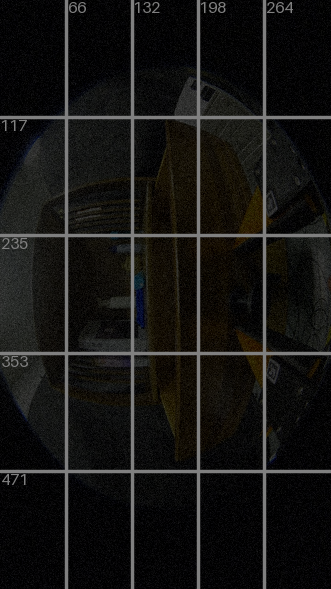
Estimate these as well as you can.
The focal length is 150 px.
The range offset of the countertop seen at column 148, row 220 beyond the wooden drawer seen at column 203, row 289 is 153mm.
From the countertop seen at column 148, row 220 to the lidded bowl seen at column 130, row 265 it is 243mm.
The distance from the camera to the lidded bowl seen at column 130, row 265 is 501mm.
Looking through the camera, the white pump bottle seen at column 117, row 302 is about 527mm away.
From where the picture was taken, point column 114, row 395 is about 314mm away.
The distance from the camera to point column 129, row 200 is 368mm.
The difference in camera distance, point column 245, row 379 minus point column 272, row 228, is 88mm.
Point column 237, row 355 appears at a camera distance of 146mm.
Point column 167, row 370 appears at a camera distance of 411mm.
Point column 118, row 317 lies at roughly 632mm from the camera.
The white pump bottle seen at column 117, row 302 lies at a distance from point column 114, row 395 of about 320mm.
